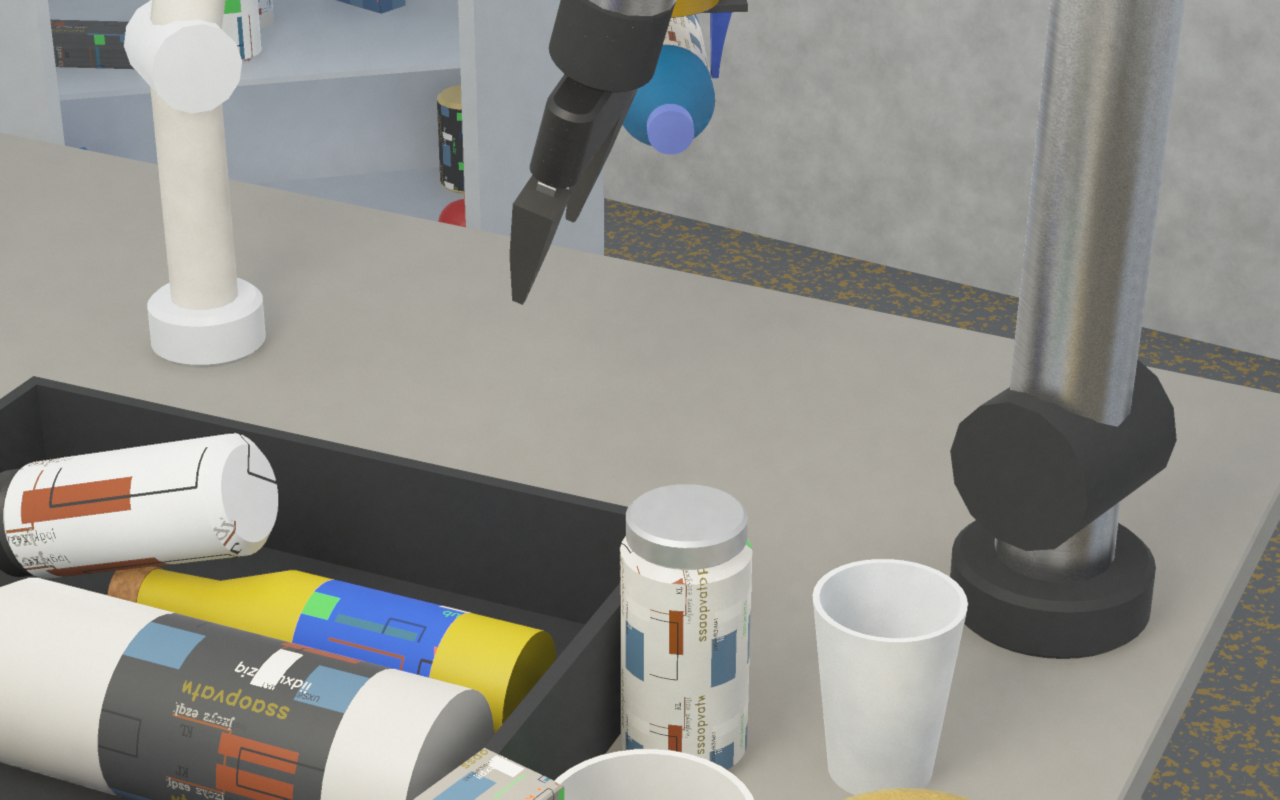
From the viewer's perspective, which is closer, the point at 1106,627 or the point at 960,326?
the point at 1106,627

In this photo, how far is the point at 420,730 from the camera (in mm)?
1031

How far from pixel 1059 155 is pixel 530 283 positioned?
36.3 cm

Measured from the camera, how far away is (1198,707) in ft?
8.845

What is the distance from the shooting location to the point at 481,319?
62.68 inches

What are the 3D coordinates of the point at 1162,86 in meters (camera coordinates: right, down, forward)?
(0.243, -0.146, 1.116)

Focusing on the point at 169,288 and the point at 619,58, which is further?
the point at 169,288

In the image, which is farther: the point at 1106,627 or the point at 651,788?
the point at 1106,627

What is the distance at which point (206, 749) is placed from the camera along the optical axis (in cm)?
105.6

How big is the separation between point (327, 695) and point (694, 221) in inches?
113.98

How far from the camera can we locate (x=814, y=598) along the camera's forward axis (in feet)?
3.639

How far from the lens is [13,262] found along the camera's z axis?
1672 millimetres

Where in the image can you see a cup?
[885,676]

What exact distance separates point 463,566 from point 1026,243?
343 millimetres

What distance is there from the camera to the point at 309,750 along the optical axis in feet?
3.410

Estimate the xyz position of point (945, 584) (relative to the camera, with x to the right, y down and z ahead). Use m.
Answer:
(0.143, 0.086, 1.124)

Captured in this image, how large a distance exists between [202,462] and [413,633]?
13.2cm

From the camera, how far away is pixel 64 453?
4.458ft
